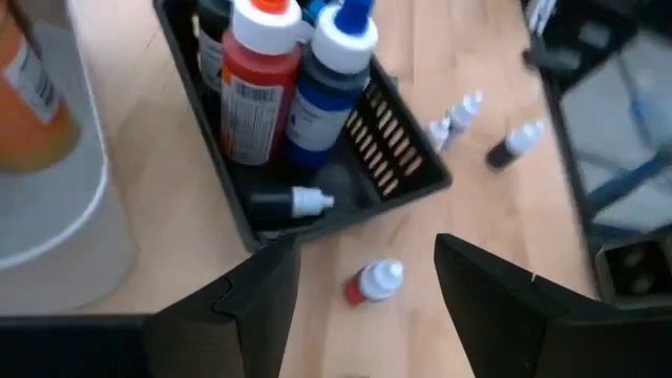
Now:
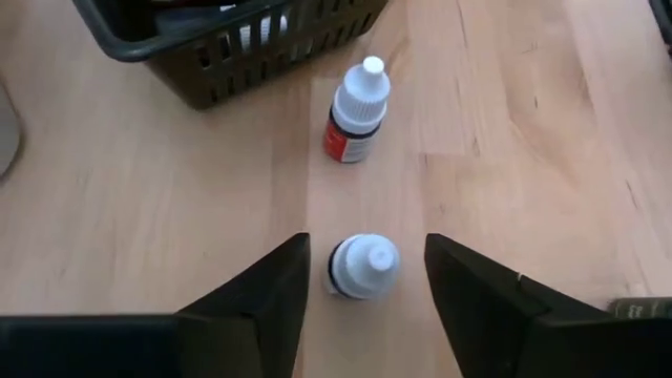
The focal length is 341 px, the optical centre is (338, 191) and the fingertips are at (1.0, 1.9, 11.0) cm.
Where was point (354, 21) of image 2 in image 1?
[376, 212]
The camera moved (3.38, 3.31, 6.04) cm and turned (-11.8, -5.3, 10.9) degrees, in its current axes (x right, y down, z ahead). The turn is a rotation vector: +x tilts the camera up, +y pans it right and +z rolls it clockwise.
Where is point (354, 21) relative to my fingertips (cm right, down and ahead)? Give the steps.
In image 1: (376, 212)
Lens distortion: small
Without the rotation = (376, 212) rotated by (11.8, 5.3, -10.9) degrees = (405, 131)
Parallax in y = 131 - 21 = 110 px
Pixels from centre = 131 - 191 = -60 px
Depth = (focal length × move down - pixels from centre × move ahead) / parallax = (341 × 3.31 - (-60) × 6.04) / 110 = (1128.71 - (-362.4)) / 110 = 1491.11 / 110 = 13.6 cm
Right of the camera = (x - centre x) × depth / focal length = (354 - 338) × 13.6 / 341 = 0.6 cm
Down from the camera = (y - centre y) × depth / focal length = (21 - 191) × 13.6 / 341 = -6.8 cm
From the fingertips = (right, down, depth) - fingertips = (0.6, -6.8, 13.6) - (1.0, 1.9, 11.0) = (-0.4, -8.7, 2.6) cm
If I closed now, would that point be between the fingertips? no
